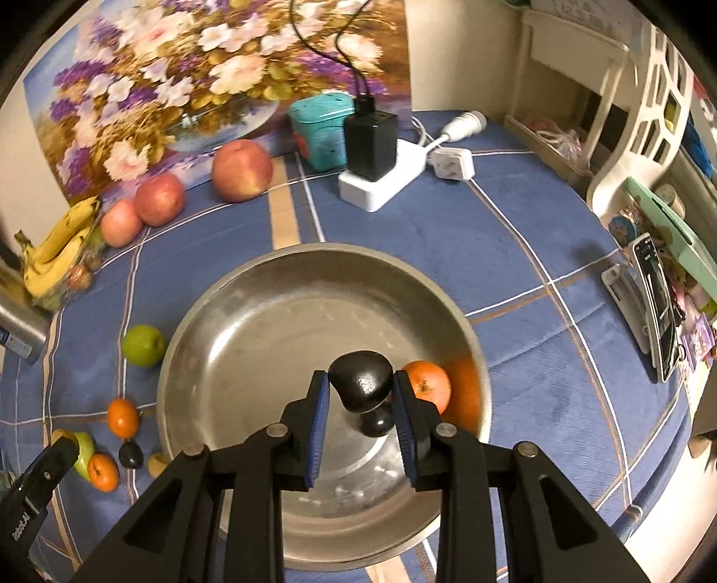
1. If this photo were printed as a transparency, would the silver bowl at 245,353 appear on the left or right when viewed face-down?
Right
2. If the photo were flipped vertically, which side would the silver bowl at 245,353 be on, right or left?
Left
